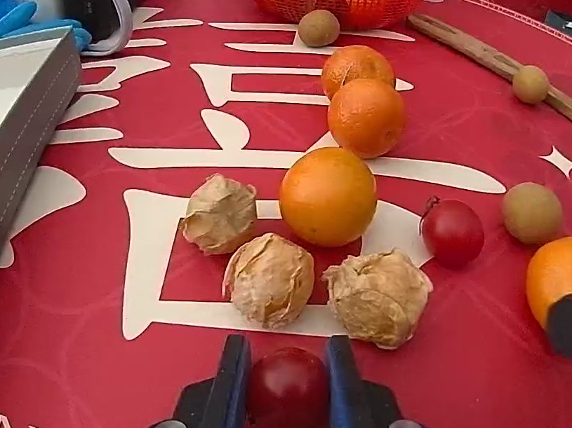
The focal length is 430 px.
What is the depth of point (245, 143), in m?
0.198
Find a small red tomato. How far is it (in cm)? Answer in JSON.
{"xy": [449, 223], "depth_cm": 14.7}
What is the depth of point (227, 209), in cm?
14.0
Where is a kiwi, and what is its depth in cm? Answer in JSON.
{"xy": [531, 208], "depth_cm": 15.5}
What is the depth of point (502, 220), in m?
0.175
